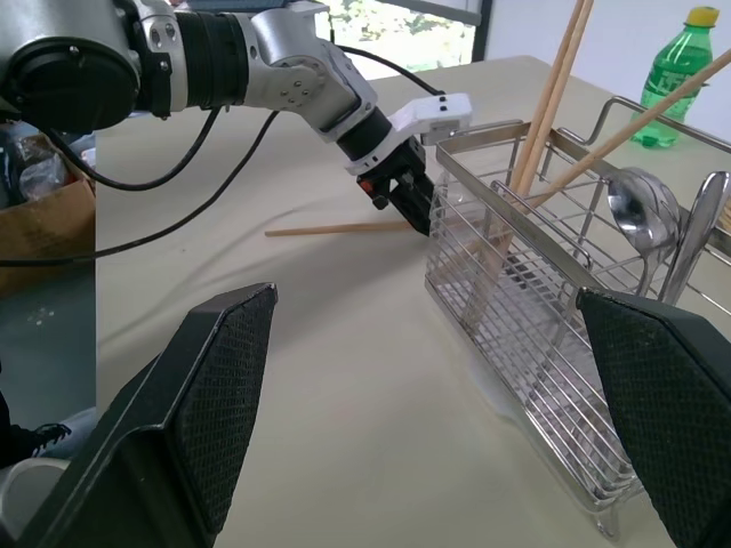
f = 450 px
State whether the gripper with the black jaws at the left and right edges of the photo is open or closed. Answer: It is open.
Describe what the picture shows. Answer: A robot arm reaches beside a wire basket holding chopsticks and metal utensils on a pale table, with a green bottle behind it and black gripper jaws in the foreground.
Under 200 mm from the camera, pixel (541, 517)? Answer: No.
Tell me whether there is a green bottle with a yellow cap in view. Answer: Yes, there is.
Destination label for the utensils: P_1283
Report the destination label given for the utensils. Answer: P_1283
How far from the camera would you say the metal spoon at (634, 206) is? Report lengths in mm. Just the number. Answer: 215
